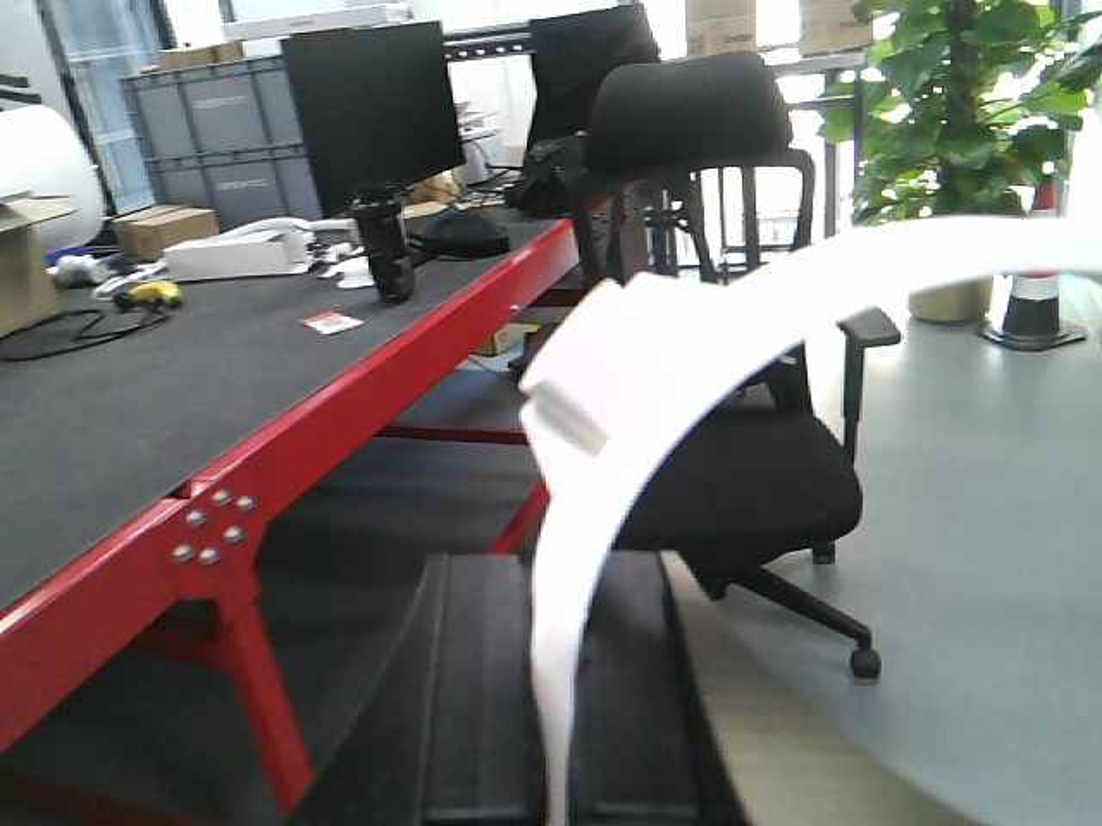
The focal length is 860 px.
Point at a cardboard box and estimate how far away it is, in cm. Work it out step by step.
Location: (28, 296)
Opposite edges: (36, 202), (36, 322)
Apparent size = 322 − 202 = 120 px
Actual size ≈ 23.4 cm
Depth = focal length × actual size ÷ apparent size = 860 × 23.4 ÷ 120 = 167.7 cm
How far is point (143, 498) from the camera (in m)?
0.930
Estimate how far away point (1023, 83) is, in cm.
245.2
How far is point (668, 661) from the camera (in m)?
0.090
